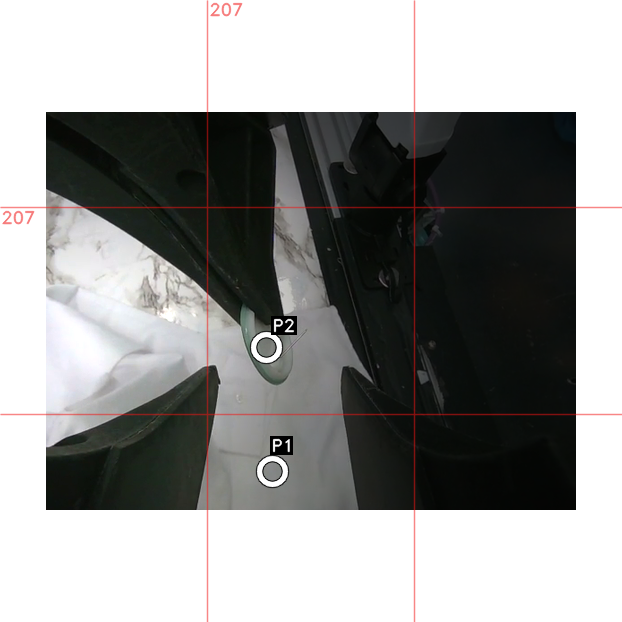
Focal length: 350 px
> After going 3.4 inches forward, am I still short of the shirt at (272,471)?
No
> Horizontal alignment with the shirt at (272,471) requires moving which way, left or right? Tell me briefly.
My answer: left.
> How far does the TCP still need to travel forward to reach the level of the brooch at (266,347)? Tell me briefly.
0.4 inches from the fingertips.
